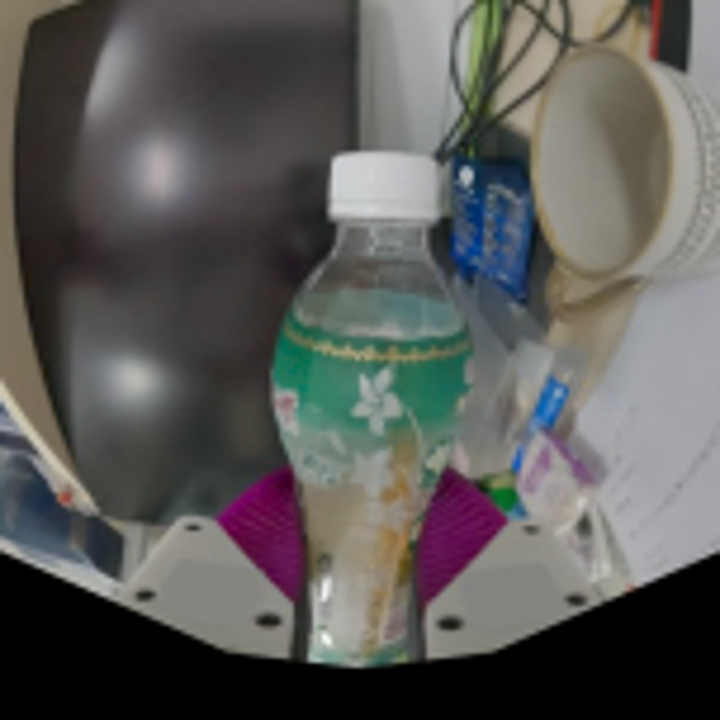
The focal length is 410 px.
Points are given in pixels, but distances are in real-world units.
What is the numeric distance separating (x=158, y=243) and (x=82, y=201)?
0.081 meters

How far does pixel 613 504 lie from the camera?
0.225 meters

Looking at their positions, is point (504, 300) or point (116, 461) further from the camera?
point (116, 461)

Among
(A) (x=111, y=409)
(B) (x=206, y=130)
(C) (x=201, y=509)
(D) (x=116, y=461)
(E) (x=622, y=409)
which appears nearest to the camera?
(E) (x=622, y=409)

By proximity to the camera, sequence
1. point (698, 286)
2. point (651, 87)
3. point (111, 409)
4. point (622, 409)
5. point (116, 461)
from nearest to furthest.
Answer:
point (651, 87) < point (698, 286) < point (622, 409) < point (111, 409) < point (116, 461)

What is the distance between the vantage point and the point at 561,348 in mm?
277

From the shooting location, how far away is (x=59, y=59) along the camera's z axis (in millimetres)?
202

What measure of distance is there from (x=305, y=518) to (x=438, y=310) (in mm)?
74

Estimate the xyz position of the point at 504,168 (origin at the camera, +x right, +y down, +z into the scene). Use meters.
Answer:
(0.112, -0.144, 0.280)

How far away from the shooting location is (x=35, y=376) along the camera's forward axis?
1.053 feet

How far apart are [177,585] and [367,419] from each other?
0.060 metres

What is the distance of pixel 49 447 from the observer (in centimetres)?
33.9

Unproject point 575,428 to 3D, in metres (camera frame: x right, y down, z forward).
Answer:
(0.156, 0.056, 0.272)

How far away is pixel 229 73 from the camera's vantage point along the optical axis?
0.246 meters

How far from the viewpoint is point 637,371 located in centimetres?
20.7

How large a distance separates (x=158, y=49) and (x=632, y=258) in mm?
339

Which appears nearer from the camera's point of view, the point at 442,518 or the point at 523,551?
the point at 523,551

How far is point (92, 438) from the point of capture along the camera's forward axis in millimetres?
366

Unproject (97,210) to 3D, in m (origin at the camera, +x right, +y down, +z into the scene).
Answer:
(-0.218, -0.113, 0.274)

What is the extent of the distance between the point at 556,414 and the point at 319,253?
0.730ft

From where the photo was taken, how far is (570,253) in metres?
0.147

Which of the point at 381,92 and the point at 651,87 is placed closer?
the point at 651,87

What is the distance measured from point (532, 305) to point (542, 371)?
0.219 feet
